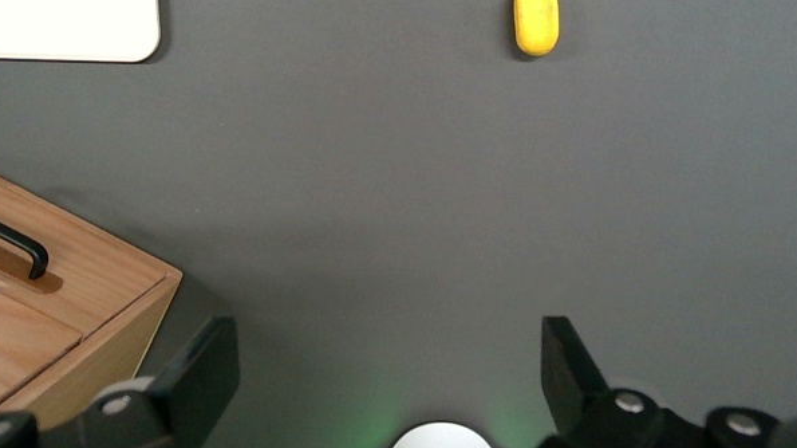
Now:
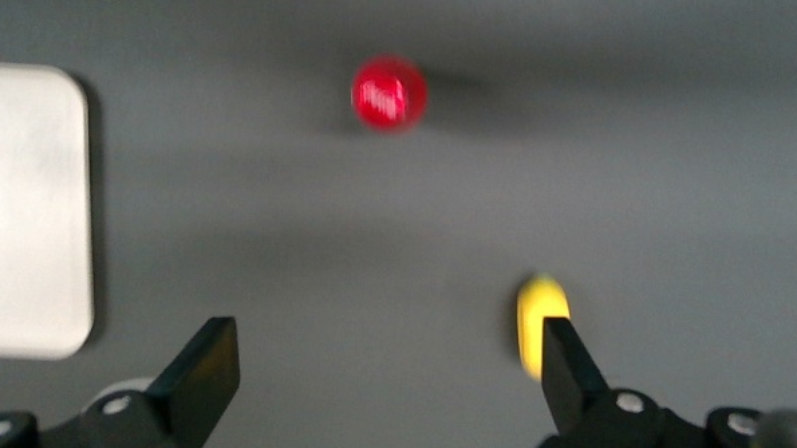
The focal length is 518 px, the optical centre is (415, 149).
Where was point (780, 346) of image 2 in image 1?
[742, 34]
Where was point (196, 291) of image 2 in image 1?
[244, 2]
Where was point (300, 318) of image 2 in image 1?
[331, 22]
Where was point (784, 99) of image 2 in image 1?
out of view
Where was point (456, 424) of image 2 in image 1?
[465, 113]
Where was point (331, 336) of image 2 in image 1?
[357, 36]
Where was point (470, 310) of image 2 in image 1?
[473, 9]
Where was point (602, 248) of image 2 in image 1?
out of view
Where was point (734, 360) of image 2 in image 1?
[703, 48]
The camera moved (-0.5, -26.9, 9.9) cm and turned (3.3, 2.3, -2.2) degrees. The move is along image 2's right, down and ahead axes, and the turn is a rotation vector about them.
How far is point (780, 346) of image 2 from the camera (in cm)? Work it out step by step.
Same point in image 1: (742, 34)
Lens distortion: small
Corrected for the turn = (742, 34) rotated by (-3.3, -2.3, 2.2) degrees = (714, 79)
Parallax in y = 79 - 346 = -267 px
Pixels from centre = 79 - 149 = -70 px
Depth = (focal length * move down - pixels from centre * move ahead) / parallax = (518 * (-26.9) - (-70) * 9.9) / (-267) = (-13934.2 - (-693)) / (-267) = -13241.2 / (-267) = 49.6 cm
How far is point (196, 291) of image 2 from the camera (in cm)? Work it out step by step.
Same point in image 1: (244, 2)
Lens distortion: small
Corrected for the turn = (244, 2) rotated by (-3.3, -2.3, 2.2) degrees = (229, 25)
Parallax in y = 25 - 291 = -266 px
Pixels from centre = 25 - 149 = -124 px
Depth = (focal length * move down - pixels from centre * move ahead) / parallax = (518 * (-26.9) - (-124) * 9.9) / (-266) = (-13934.2 - (-1227.6)) / (-266) = -12706.6 / (-266) = 47.8 cm
